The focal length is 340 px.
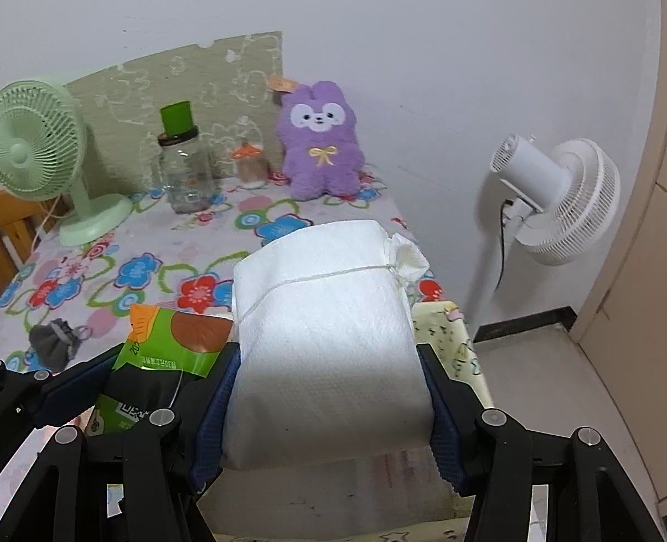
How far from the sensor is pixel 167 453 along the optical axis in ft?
0.21

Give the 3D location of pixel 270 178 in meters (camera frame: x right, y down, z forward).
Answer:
(-0.122, -0.179, 0.637)

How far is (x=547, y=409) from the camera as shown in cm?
93.9

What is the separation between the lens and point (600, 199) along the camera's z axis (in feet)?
1.52

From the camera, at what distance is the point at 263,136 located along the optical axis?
62.4 centimetres

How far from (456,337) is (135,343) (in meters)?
0.18

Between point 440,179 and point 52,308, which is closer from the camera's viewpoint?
point 52,308

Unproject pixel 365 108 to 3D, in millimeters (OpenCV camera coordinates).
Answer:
(64, -318, 613)

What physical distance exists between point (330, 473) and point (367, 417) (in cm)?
17.3

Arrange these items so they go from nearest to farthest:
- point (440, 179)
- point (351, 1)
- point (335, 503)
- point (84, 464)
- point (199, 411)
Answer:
point (84, 464) < point (199, 411) < point (335, 503) < point (351, 1) < point (440, 179)

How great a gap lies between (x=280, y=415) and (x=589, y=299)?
1.36 meters

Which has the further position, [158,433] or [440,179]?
[440,179]

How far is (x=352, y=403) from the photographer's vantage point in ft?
0.29

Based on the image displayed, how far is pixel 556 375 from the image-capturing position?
3.405ft

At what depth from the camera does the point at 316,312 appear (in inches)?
4.19

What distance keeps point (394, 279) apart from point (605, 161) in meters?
0.64

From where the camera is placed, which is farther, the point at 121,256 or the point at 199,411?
the point at 121,256

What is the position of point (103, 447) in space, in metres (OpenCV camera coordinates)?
(-0.058, 0.045, 0.063)

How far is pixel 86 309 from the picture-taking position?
0.37 m

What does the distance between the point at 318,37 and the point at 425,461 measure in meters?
0.64

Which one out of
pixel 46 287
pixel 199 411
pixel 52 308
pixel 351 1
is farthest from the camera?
pixel 351 1

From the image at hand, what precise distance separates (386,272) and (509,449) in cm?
7.1

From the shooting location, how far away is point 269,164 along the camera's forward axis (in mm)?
660
